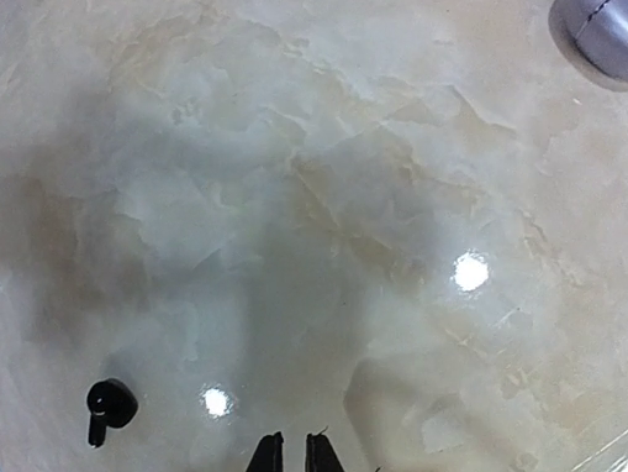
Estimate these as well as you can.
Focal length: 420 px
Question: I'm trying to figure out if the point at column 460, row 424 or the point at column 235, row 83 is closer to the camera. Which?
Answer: The point at column 460, row 424.

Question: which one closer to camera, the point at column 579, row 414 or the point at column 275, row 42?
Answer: The point at column 579, row 414.

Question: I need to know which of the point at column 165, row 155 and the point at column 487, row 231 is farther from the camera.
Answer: The point at column 165, row 155.

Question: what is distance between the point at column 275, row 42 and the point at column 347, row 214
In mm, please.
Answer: 72 mm.

